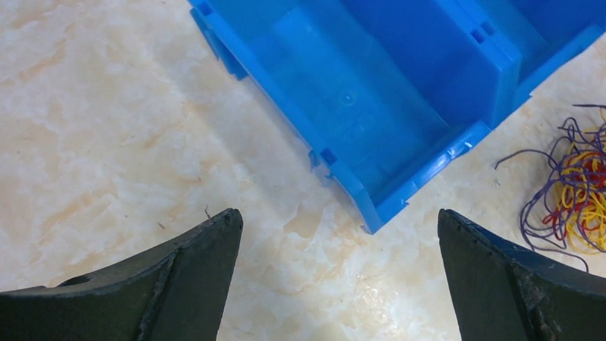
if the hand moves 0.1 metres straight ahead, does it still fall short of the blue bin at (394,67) yes
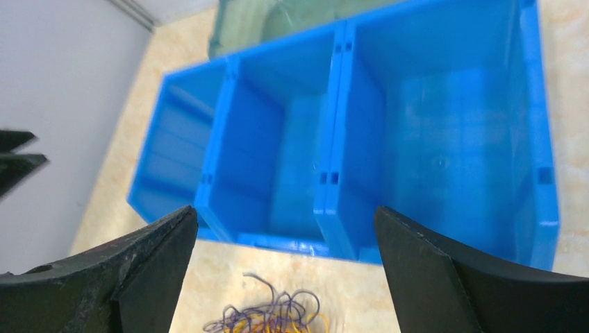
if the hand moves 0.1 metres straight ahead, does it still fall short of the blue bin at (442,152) yes
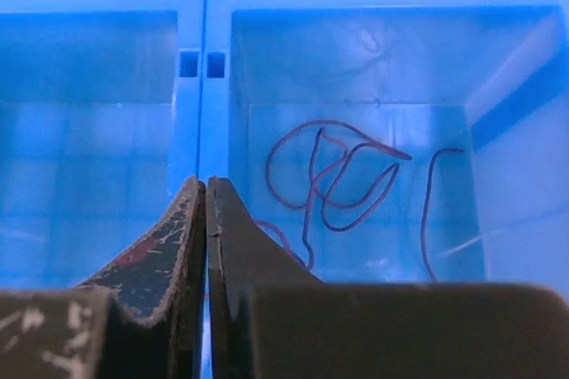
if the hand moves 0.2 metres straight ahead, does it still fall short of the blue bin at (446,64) no
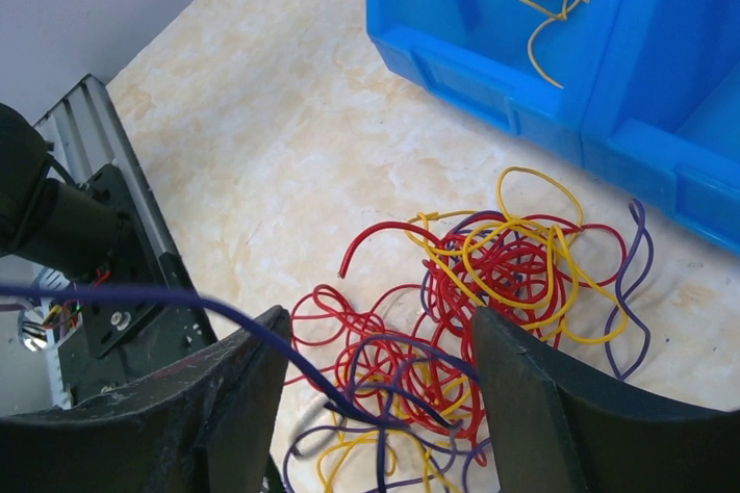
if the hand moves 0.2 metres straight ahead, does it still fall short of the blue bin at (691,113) no
